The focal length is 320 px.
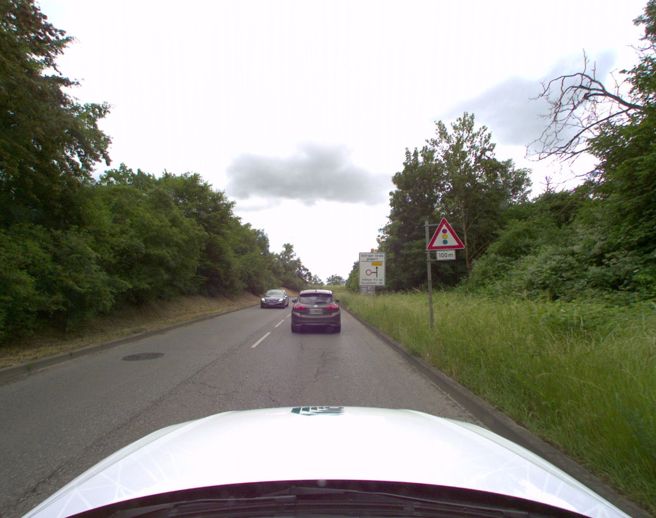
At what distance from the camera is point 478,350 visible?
4.31m

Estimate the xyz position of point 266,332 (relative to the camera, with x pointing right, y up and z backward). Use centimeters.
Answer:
(-221, -257, -1106)

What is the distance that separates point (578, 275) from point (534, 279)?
1.51 m

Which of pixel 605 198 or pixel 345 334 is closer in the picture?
pixel 345 334

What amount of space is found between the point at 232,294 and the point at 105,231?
17663 mm

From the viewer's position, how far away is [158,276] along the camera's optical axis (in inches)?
491

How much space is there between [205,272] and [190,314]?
6.31 meters

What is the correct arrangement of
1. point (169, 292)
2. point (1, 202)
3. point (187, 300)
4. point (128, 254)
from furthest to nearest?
point (187, 300)
point (169, 292)
point (128, 254)
point (1, 202)

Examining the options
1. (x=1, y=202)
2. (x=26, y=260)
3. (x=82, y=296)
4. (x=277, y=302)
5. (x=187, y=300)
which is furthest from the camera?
(x=277, y=302)

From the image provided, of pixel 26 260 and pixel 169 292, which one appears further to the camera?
pixel 169 292

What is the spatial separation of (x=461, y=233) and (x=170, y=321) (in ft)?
81.8

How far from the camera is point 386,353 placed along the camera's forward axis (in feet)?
24.8

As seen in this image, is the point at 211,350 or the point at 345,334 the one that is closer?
the point at 211,350

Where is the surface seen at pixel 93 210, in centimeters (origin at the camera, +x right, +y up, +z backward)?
(-747, 148, -998)

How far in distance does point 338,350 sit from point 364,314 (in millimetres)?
6953

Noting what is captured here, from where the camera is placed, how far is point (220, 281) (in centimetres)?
2429

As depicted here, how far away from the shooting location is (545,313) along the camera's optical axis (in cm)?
655

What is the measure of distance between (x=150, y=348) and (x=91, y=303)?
2.85 meters

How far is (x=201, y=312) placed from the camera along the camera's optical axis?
18.2 meters

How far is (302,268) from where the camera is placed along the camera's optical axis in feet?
249

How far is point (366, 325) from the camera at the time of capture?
12751 mm

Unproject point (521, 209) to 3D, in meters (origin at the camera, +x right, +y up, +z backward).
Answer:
(16.57, 4.06, -29.03)

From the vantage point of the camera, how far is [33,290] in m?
7.17
